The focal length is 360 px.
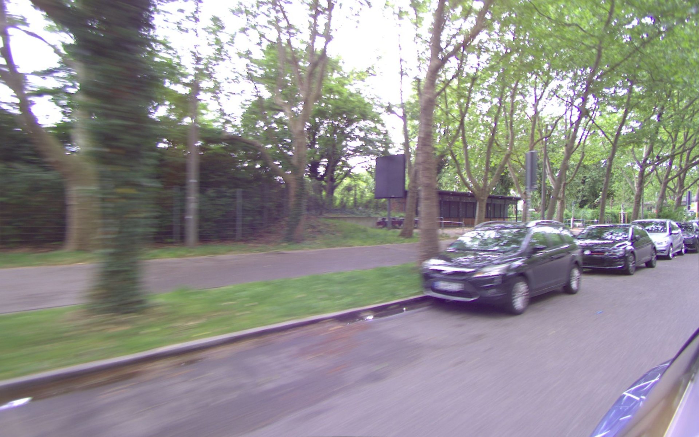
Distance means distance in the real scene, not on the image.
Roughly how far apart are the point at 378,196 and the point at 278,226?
8.97 metres

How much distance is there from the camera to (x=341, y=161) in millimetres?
30041

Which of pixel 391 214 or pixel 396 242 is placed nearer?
pixel 396 242

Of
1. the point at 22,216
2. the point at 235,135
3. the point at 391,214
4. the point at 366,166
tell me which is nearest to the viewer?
the point at 22,216

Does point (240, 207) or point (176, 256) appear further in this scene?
point (240, 207)

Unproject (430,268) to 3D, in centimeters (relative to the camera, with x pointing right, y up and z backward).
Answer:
(157, -96, -664)

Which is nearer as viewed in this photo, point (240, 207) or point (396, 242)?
point (240, 207)

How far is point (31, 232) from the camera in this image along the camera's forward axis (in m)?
11.8

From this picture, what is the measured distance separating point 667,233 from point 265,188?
56.5 ft

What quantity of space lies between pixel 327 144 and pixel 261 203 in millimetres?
11540

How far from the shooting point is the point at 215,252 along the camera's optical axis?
11.8 m

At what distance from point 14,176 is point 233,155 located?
31.8 feet

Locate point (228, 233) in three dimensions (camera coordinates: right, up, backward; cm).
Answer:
(-497, -79, -1549)

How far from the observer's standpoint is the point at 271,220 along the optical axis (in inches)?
742

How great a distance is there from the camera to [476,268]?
5.92m

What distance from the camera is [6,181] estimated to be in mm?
10824

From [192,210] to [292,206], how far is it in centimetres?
403

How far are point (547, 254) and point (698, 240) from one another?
53.4 ft

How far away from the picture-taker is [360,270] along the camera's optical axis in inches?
372

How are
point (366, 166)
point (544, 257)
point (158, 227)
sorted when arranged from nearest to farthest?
1. point (544, 257)
2. point (158, 227)
3. point (366, 166)

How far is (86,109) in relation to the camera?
4.76m

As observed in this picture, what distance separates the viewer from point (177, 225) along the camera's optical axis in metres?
14.1

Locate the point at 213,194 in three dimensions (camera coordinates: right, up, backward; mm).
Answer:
(-6259, 916, -17263)
